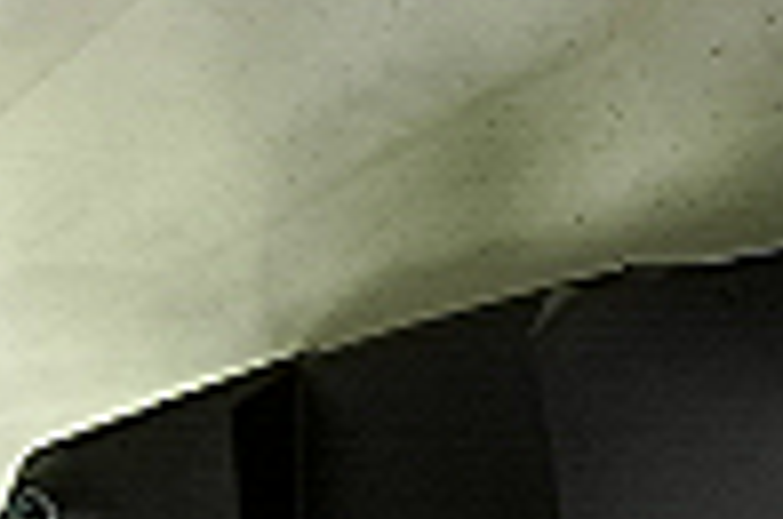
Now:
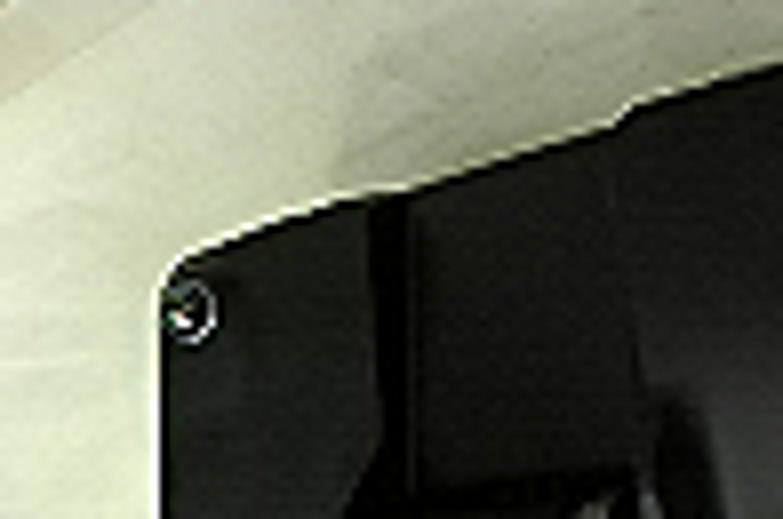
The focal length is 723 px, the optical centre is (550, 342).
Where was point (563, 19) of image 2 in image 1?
[510, 83]
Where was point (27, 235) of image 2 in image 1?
out of view
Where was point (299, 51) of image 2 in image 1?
[210, 126]
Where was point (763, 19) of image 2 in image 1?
[758, 80]
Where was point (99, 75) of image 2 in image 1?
[1, 155]
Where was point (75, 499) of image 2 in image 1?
out of view
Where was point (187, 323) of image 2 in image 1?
out of view
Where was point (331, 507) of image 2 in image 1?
out of view
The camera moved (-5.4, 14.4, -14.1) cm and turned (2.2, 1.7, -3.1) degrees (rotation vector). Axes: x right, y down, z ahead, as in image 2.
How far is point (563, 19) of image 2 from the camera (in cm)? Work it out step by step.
Same point in image 1: (510, 83)
Lens distortion: small
Corrected for the turn = (510, 83) rotated by (-2.2, -1.7, 3.1) degrees = (502, 111)
Shift in y = 111 - 19 = 92 px
Pixels from centre = 111 - 342 = -231 px
Depth = (focal length · move down - pixels from centre · move ahead) / shift = (723 · 14.4 - (-231) · (-14.1)) / 92 = (10411.2 - 3257.1) / 92 = 7154.1 / 92 = 77.8 cm
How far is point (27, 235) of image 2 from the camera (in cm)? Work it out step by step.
Same point in image 1: out of view, so can't triangulate
Depth by eye ≈ 107.8 cm
